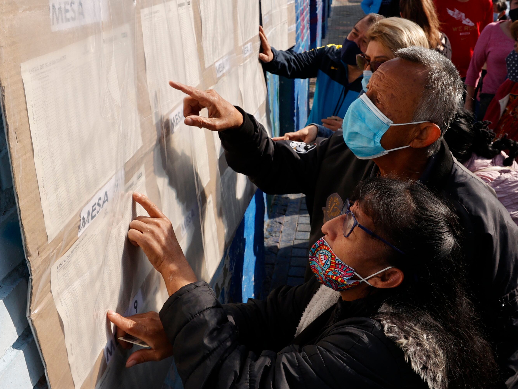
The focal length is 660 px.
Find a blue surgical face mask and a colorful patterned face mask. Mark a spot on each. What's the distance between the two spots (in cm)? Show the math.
Blue surgical face mask: at (367, 129), depth: about 138.7 cm
Colorful patterned face mask: at (333, 268), depth: about 112.0 cm
Offset across the image: about 27.3 cm
Depth offset = 138.7 - 112.0 = 26.7 cm
Straight-line distance = sqrt(offset across the image^2 + depth offset^2) = sqrt(27.3^2 + 26.7^2) = 38.2 cm
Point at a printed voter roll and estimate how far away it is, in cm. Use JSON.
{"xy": [80, 120], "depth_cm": 87.8}
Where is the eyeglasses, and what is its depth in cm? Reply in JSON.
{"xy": [355, 224], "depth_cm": 111.2}
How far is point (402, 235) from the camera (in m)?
1.061
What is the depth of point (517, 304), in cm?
134.4
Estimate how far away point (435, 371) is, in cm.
98.7
